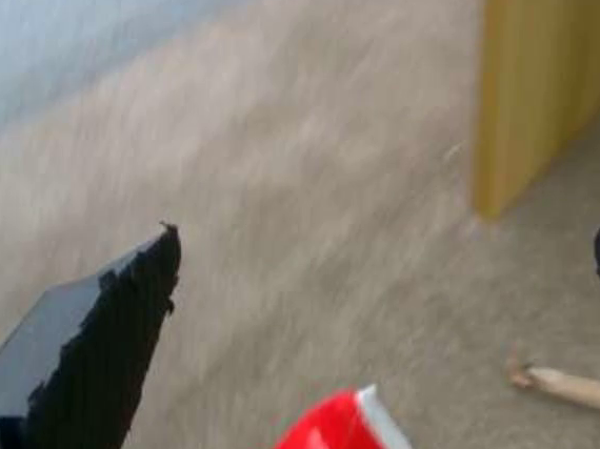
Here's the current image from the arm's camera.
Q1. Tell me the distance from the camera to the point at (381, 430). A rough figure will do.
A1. Close to 25 cm.

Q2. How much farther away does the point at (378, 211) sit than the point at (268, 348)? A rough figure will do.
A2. The point at (378, 211) is farther by 6 cm.

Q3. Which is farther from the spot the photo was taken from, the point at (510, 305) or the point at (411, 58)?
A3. The point at (411, 58) lies farther out.

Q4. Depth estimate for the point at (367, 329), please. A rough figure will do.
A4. Around 36 cm.

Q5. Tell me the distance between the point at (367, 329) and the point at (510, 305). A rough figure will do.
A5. Best guess: 10 cm.

